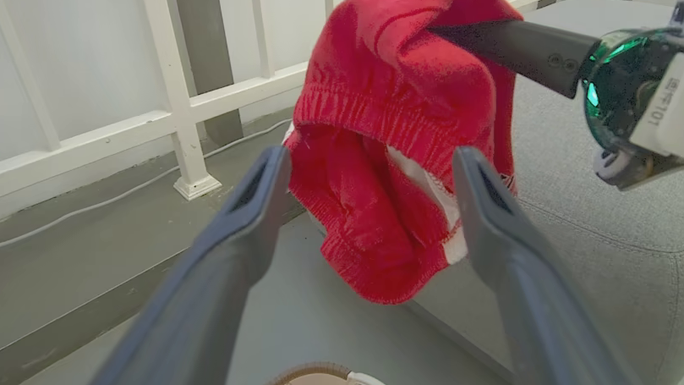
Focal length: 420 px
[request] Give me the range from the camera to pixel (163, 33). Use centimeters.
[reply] 66.3 centimeters.
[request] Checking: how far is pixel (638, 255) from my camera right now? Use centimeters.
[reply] 37.0 centimeters.
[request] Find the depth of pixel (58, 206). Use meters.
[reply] 0.822 meters.
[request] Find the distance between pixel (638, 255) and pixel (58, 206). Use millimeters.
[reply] 937 millimeters.
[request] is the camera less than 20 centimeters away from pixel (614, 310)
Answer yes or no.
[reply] No.
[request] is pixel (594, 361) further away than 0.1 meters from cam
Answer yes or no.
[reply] No.
